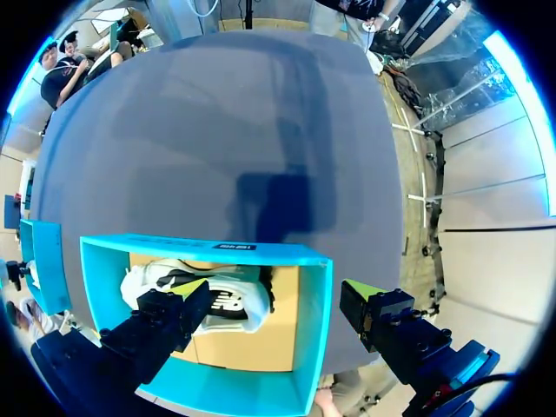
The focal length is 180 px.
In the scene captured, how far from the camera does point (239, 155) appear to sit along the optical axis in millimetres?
327

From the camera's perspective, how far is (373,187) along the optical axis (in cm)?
34.1

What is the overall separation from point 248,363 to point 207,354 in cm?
8.9

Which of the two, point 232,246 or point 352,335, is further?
point 352,335

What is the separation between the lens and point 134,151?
31.3 cm

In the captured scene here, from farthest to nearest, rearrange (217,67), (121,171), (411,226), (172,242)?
1. (411,226)
2. (217,67)
3. (121,171)
4. (172,242)

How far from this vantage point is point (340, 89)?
35.6 cm

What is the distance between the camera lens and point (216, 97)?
334 mm

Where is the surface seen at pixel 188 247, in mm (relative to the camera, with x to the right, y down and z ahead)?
(-113, 44, 213)

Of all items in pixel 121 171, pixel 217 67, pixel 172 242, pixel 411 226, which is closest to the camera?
pixel 172 242

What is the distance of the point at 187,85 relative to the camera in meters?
0.332

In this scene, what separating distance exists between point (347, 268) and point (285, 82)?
0.424m

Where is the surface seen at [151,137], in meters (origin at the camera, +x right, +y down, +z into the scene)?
(-0.281, -0.168, 0.318)

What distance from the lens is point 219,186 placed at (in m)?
0.320

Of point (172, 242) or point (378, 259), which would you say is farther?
point (378, 259)

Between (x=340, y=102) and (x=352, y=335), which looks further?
(x=340, y=102)

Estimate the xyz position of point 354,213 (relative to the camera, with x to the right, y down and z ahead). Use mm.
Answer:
(152, 1, 334)

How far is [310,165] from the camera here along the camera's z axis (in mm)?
335

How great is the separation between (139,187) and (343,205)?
0.422 metres

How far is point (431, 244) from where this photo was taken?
1174 millimetres

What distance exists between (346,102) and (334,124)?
82mm

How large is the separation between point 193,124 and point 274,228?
0.896 ft

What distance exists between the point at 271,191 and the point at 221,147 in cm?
13.0
